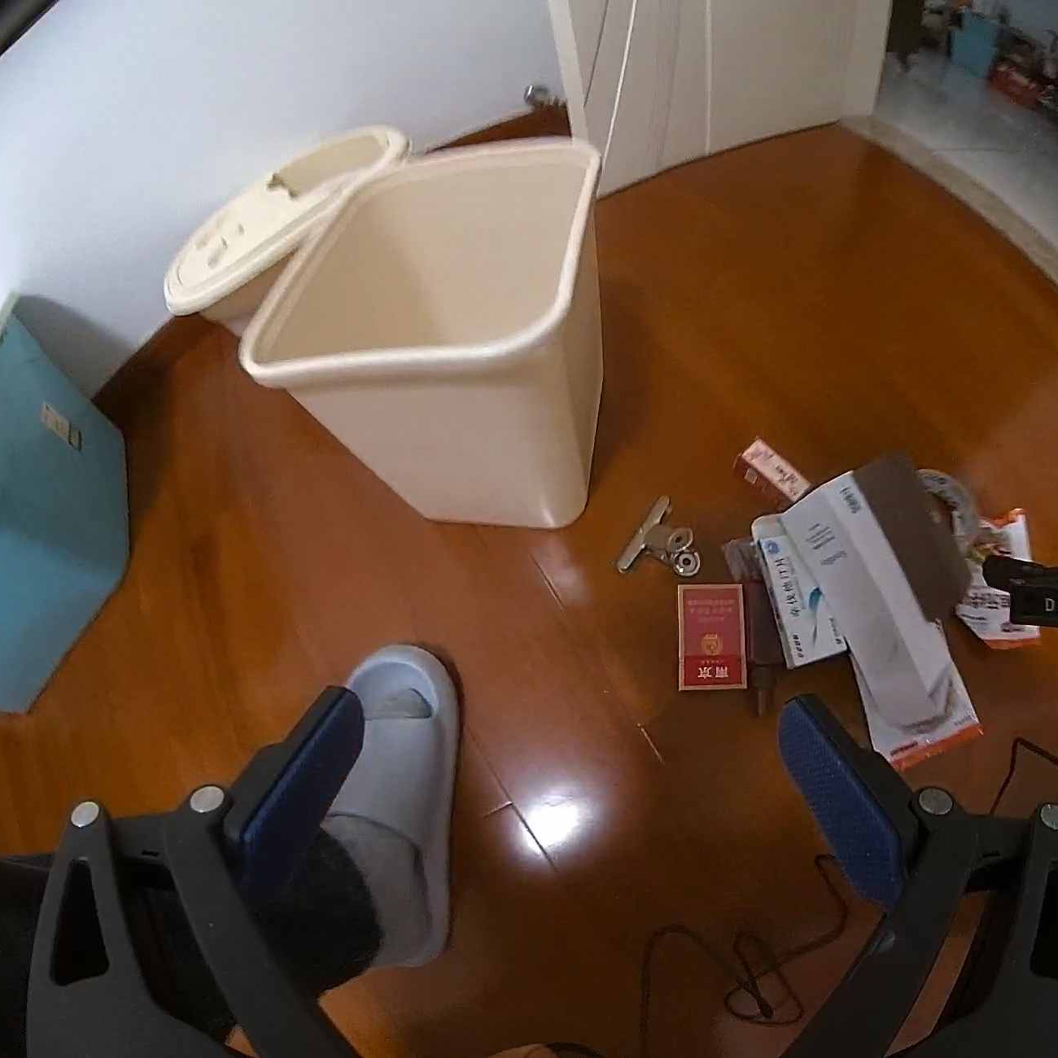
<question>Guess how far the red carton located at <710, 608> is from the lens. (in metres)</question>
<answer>Roughly 0.413 m from the viewpoint.</answer>
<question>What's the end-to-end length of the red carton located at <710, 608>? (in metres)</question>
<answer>It comes to about 0.089 m.</answer>
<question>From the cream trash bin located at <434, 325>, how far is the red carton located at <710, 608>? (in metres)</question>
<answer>The distance is about 0.361 m.</answer>
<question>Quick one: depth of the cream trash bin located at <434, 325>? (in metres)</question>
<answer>It's 0.434 m away.</answer>
